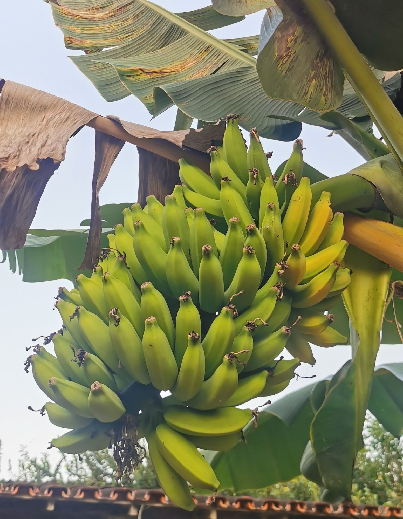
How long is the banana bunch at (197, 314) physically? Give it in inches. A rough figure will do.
approximately 23 in
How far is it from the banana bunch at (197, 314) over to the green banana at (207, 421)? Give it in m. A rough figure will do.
approximately 0.16 m
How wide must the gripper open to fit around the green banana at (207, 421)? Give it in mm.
approximately 36 mm
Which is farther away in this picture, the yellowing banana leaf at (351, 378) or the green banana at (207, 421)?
the yellowing banana leaf
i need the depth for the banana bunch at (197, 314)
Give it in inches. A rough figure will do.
approximately 35 in
